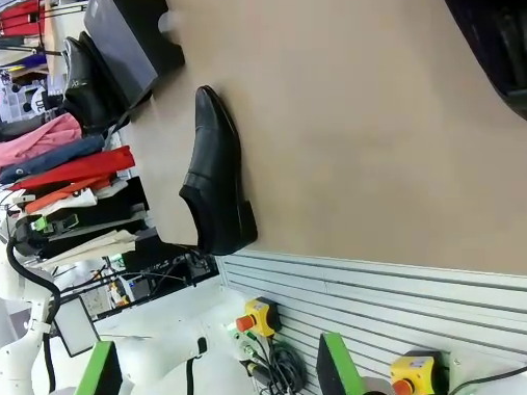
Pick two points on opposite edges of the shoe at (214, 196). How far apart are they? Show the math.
True size ≈ 26.4 cm
Endpoints: (195, 95), (225, 253)
Apparent size = √((225 - 195)² + (253 - 95)²) = 161 px
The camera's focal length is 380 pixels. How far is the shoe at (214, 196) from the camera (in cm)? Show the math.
Depth = focal length × true size / apparent size = 380 × 26.4 / 161 = 62.3 cm
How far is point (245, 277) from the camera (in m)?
1.047
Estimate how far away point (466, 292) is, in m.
0.433
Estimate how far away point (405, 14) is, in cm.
25.8
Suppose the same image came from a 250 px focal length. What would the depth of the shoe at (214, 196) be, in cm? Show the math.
Depth = focal length × true size / apparent size = 250 × 26.4 / 161 = 41.0 cm
